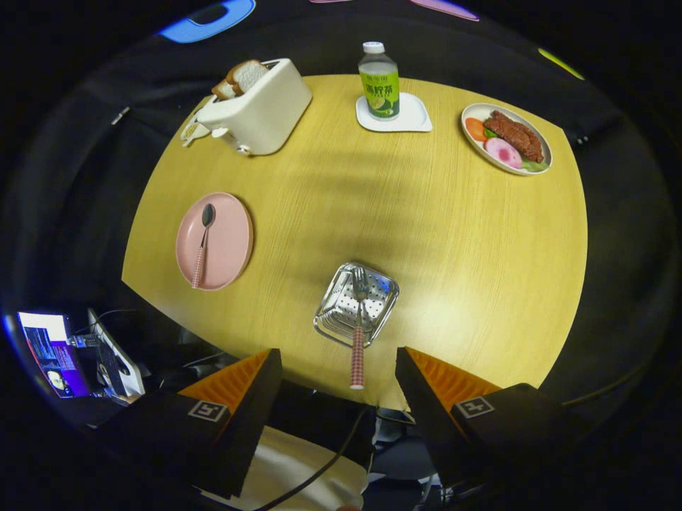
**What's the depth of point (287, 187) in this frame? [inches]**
16.0 in

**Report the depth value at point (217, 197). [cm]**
41.8 cm

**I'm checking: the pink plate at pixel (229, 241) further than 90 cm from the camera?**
No

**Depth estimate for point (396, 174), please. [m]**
0.360 m

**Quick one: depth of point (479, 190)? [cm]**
32.1 cm

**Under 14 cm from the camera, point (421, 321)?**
No

